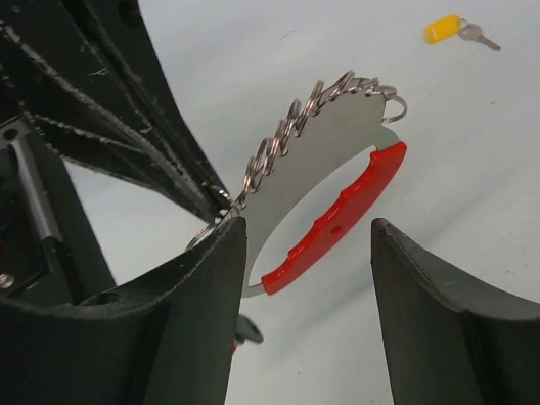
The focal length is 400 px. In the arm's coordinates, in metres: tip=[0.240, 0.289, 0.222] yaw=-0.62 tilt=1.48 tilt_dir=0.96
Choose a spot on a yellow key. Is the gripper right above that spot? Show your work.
Yellow key: pixel (444, 28)
Where the gripper would land: (352, 343)
Offset right in the picture ≈ 0.129 m
Offset up in the picture ≈ 0.333 m
Picture right, in the arm's axes = (cos(yaw), sin(yaw)) = (cos(-0.62), sin(-0.62)) = (0.814, -0.581)
Picture up, in the arm's axes = (-sin(yaw), cos(yaw)) = (0.581, 0.814)
Move = offset right × picture right + offset up × picture up = 0.129 × (0.814, -0.581) + 0.333 × (0.581, 0.814) = (0.298, 0.196) m
Goal = tip + move = (0.240, 0.289) + (0.298, 0.196) = (0.538, 0.485) m
Length of the move = √(0.298² + 0.196²) = 0.357 m
Lined up (within 0.02 m)? 0.357 ≥ 0.02, so no
